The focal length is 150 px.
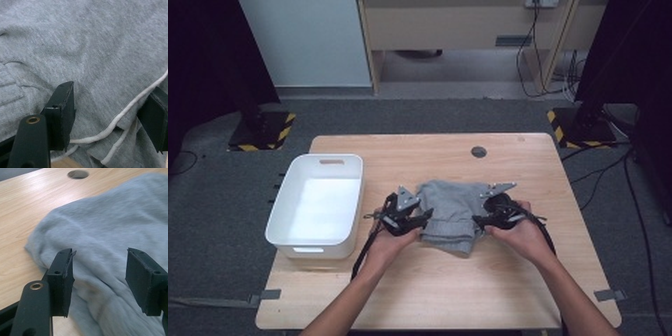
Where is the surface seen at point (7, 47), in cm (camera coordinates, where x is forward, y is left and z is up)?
(16.4, 8.0, 3.8)

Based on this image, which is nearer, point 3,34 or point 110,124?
point 110,124

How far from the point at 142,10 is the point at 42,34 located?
101 mm

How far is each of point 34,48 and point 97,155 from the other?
0.12m

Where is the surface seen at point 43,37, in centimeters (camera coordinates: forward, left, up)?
(16.1, 4.2, 4.9)

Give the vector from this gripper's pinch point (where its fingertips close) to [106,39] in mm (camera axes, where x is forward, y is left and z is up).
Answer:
(17, -4, 44)

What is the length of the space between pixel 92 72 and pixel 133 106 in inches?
1.77

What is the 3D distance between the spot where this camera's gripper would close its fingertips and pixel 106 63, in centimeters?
2.3

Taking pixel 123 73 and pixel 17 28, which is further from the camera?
pixel 17 28

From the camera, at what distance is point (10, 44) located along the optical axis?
0.546 feet

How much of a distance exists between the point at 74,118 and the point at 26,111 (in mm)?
42

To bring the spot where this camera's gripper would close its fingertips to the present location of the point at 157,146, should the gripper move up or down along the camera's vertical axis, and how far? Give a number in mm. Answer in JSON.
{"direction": "down", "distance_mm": 25}

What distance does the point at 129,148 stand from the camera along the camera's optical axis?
0.10 meters

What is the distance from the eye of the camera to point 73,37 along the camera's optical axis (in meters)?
0.15

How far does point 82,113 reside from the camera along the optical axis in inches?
4.22

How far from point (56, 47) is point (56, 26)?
0.03m

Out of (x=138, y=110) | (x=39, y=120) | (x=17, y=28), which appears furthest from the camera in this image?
(x=17, y=28)

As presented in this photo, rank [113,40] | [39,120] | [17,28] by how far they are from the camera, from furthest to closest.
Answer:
1. [17,28]
2. [113,40]
3. [39,120]

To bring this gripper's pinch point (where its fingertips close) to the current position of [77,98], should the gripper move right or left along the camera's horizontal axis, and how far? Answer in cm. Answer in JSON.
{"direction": "left", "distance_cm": 2.0}

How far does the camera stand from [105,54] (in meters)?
0.12

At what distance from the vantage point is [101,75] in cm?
11.3

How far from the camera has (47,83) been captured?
13.6 centimetres

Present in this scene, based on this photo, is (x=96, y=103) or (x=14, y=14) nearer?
(x=96, y=103)

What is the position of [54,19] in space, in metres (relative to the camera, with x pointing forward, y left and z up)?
(0.169, 0.032, 0.071)

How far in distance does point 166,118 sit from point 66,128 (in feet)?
0.16

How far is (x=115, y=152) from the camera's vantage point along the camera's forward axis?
0.316ft

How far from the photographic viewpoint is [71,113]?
0.09 meters
